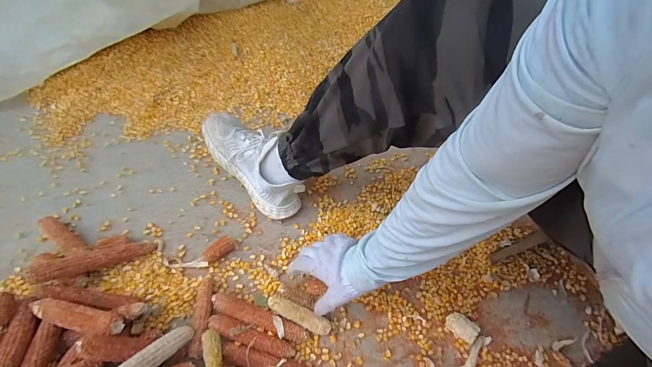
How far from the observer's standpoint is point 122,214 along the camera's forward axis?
645 millimetres

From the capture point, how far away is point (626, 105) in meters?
0.182

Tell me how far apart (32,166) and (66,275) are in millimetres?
328

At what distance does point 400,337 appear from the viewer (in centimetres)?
56.6

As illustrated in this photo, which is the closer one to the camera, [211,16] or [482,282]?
[482,282]

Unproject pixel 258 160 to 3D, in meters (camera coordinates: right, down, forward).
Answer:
(-0.127, -0.043, 0.597)

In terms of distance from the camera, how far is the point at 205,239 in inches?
24.70

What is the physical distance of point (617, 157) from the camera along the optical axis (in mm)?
199

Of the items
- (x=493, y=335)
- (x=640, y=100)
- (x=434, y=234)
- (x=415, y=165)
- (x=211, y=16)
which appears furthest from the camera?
(x=211, y=16)

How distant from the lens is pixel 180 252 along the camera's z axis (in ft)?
1.996

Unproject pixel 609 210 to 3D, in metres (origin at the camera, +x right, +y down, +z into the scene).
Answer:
(0.199, 0.019, 0.221)

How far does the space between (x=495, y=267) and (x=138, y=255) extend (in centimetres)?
69.1

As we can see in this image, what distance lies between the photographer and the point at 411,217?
1.260 ft

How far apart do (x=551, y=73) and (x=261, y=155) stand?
0.474m

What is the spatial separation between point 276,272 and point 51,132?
63.2 centimetres

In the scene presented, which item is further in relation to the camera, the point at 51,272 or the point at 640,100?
the point at 51,272

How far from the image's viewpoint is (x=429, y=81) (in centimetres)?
39.9

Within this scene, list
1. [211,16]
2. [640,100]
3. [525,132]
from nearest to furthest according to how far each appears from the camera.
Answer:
[640,100] → [525,132] → [211,16]

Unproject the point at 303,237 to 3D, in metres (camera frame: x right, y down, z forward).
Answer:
(-0.045, 0.110, 0.638)

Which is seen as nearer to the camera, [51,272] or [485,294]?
[51,272]

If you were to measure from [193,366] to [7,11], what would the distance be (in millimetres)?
1020

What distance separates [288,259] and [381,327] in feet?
0.687

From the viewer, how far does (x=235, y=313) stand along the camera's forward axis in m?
0.532
